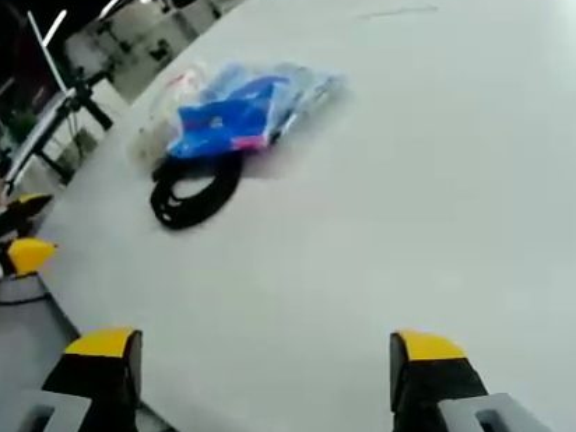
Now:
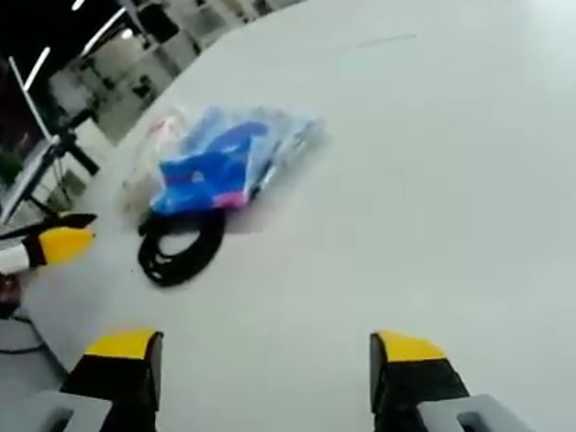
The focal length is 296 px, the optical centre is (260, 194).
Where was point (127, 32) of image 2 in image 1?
out of view
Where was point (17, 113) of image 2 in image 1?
[32, 74]
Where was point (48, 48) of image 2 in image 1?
[64, 11]
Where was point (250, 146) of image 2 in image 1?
[272, 92]
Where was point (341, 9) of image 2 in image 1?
out of view
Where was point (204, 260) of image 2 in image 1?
[219, 203]
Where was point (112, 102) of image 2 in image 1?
[128, 65]
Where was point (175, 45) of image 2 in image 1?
[194, 10]
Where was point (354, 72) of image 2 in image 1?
[377, 36]
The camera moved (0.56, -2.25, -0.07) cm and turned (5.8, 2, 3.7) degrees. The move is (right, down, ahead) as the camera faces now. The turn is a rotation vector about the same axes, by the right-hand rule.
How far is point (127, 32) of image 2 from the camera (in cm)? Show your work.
In image 1: out of view, so can't triangulate
Depth ≈ 427.1 cm
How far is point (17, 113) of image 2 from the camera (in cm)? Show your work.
In image 1: (32, 74)
Lens distortion: too large to triangulate
Depth ≈ 55.1 cm
